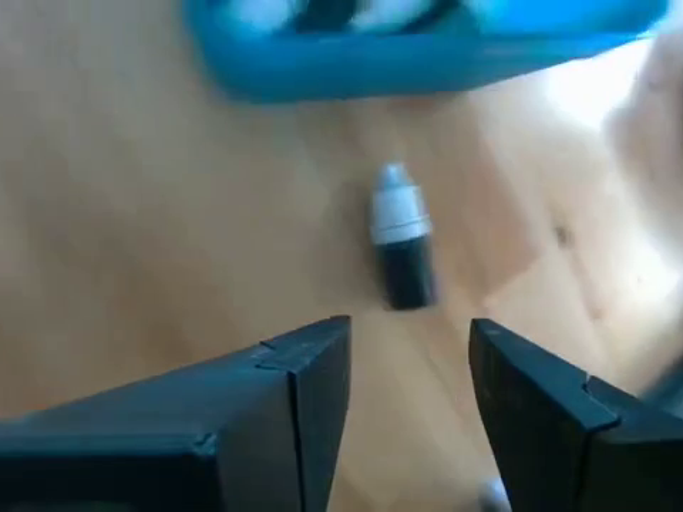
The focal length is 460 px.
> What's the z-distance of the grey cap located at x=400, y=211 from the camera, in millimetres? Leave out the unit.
167
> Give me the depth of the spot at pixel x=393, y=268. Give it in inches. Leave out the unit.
6.7
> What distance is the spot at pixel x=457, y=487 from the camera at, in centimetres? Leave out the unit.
18.8
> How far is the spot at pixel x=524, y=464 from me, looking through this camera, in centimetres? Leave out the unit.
7.5
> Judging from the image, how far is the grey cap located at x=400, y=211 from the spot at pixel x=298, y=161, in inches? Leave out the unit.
1.6
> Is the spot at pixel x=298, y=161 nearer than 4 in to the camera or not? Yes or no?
no
